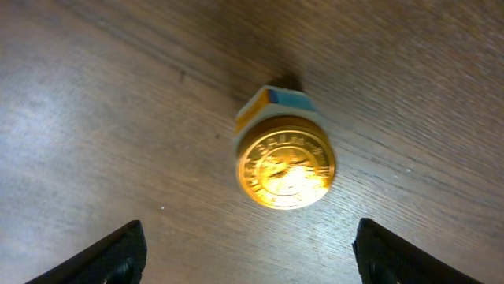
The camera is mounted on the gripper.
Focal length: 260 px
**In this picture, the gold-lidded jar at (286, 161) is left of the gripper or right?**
right

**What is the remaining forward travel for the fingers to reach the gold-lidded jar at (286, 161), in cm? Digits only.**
1.0

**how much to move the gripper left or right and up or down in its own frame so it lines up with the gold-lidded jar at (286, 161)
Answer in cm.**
1.3 right, 2.5 up

